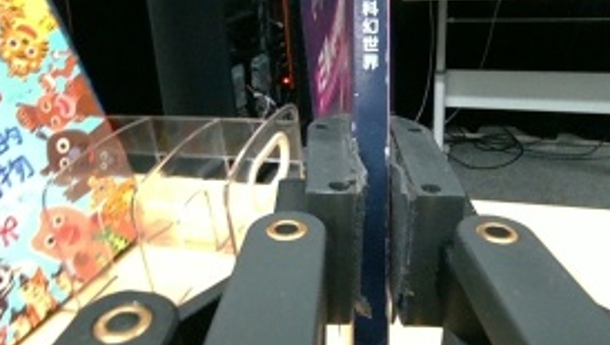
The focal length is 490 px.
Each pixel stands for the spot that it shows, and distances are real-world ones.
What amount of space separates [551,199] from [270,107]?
3.644 ft

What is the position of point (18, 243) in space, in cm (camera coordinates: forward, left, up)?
(40.2, 23.0, -5.7)

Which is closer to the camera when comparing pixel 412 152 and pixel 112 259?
pixel 412 152

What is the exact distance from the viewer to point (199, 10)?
1542 millimetres

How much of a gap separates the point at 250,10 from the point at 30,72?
168.3cm

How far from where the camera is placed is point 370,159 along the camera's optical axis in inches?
3.44

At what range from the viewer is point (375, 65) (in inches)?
3.23

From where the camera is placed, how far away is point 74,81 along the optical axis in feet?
1.497

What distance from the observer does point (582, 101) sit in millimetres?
1679

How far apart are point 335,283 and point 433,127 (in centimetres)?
201.4

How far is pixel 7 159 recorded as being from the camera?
40.0 centimetres

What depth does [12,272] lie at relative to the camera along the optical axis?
1.300 ft

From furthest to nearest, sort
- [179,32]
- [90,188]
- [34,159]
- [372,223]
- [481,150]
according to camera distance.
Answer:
[481,150] > [179,32] > [90,188] > [34,159] > [372,223]

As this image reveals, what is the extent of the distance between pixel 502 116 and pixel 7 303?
2075 millimetres

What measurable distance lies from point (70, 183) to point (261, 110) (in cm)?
154.7

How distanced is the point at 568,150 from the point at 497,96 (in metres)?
0.440

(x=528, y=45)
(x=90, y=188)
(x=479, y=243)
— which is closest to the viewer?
(x=479, y=243)

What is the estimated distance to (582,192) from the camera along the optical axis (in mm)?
1657

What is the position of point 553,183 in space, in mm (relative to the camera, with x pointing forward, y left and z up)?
(1733, -908, -41)

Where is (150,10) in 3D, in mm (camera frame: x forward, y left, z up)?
(1387, 446, 471)

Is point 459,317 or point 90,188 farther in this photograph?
point 90,188

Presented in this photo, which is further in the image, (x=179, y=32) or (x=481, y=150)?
(x=481, y=150)

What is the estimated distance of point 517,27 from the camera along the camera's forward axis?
1769 mm
